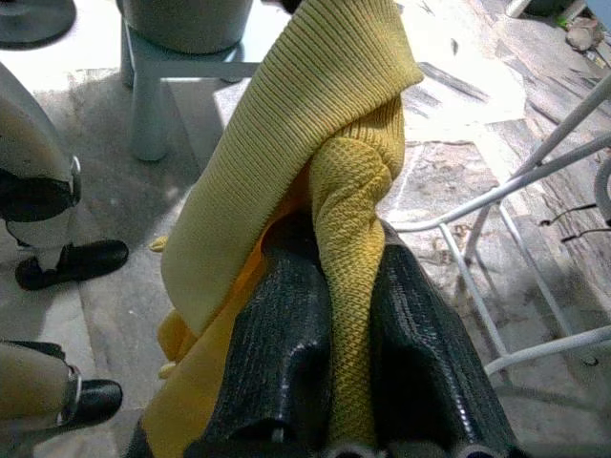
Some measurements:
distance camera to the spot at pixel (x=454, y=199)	107.4 centimetres
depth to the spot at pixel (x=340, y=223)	6.6 centimetres
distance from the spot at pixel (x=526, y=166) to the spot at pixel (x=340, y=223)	83.4 centimetres
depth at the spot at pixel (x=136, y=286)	73.8 centimetres
